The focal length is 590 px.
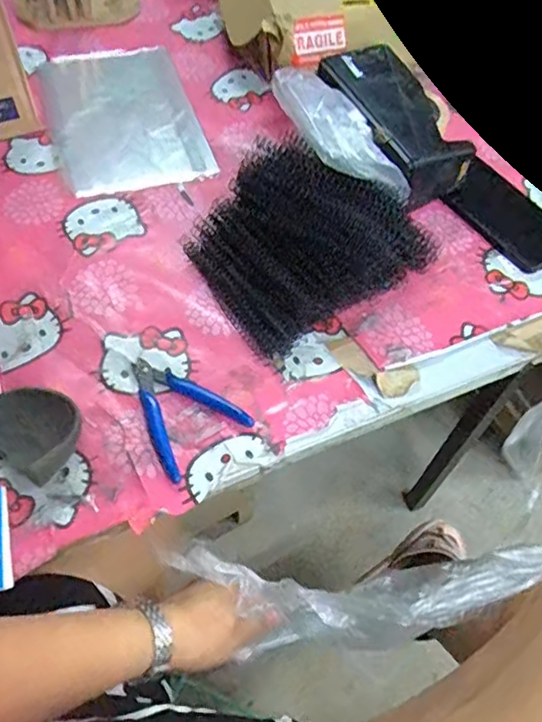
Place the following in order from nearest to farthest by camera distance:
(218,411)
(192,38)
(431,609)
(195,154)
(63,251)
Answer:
(431,609), (218,411), (63,251), (195,154), (192,38)

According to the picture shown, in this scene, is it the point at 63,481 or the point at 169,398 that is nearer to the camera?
the point at 63,481

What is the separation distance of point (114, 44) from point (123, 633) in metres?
0.73

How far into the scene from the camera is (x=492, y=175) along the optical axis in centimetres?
68.7

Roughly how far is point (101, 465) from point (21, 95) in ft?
1.45

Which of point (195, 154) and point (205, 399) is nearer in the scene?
point (205, 399)

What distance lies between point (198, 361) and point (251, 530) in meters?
0.70

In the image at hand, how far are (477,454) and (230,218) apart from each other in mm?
868

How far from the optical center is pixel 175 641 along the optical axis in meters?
0.43

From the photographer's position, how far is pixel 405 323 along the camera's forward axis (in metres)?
0.57

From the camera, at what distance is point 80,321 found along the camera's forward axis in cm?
55.7

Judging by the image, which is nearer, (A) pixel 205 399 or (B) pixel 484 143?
(A) pixel 205 399

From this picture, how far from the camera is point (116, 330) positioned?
0.56 m

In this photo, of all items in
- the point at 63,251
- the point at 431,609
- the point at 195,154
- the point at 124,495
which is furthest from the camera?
the point at 195,154

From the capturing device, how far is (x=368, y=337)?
567 millimetres

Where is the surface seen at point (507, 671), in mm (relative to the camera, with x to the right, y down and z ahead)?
(164, 215, 408)

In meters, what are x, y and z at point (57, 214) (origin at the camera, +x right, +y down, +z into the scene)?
(-0.227, -0.157, 0.626)

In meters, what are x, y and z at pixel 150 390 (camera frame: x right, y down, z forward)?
(-0.108, 0.027, 0.528)

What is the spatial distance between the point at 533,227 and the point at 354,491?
69.4cm

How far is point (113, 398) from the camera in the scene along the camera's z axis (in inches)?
20.65

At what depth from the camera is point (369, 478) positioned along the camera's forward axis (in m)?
1.19

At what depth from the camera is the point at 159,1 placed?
828 millimetres

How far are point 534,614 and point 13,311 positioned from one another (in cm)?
51.9
